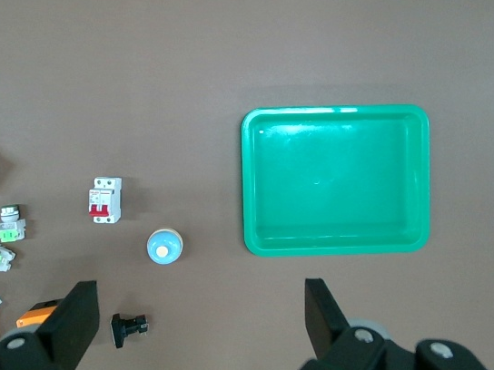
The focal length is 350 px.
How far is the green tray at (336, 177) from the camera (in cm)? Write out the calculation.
Physical size: about 33.4 cm
Edge pixels: (242, 182), (428, 178)
Size in the image = sqrt((428 - 242)^2 + (182 - 178)^2) = 186 px
Distance = focal length * physical size / size in the image = 350 * 33.4 / 186 = 62.8 cm
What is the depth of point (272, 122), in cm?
64.2
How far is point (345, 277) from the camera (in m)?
0.658
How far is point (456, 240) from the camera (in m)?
0.657
